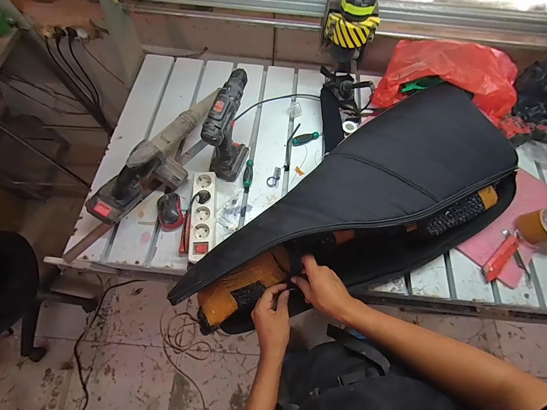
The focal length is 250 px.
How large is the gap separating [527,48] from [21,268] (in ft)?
6.160

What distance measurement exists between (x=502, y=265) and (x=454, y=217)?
0.182 metres

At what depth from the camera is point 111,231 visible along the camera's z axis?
0.621 meters

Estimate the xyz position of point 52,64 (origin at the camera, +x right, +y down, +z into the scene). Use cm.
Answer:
(-90.5, -57.3, 102.5)

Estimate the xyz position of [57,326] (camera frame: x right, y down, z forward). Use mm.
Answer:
(-1052, 594, 1221)

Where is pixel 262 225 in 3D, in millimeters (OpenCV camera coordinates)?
(-22, 40, 492)

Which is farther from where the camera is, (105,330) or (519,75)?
(105,330)

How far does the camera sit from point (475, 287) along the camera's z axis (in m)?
0.593

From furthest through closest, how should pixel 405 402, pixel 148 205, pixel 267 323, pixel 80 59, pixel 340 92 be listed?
pixel 80 59
pixel 340 92
pixel 148 205
pixel 267 323
pixel 405 402

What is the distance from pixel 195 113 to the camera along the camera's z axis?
2.201 feet

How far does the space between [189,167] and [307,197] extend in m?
0.352

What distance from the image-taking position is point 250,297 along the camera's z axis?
51.3 centimetres

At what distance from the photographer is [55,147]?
1.475 metres

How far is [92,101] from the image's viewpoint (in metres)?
1.229

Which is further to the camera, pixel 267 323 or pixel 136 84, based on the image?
pixel 136 84

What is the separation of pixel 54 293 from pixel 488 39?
1957mm

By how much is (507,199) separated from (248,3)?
0.843 meters

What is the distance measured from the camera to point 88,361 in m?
1.201

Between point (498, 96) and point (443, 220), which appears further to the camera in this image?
point (498, 96)

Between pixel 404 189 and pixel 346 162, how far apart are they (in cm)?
13.1

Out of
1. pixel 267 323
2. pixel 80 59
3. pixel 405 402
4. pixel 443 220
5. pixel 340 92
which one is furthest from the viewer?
pixel 80 59

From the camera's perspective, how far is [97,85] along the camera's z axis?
1157 millimetres

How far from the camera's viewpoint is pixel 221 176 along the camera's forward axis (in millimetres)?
673
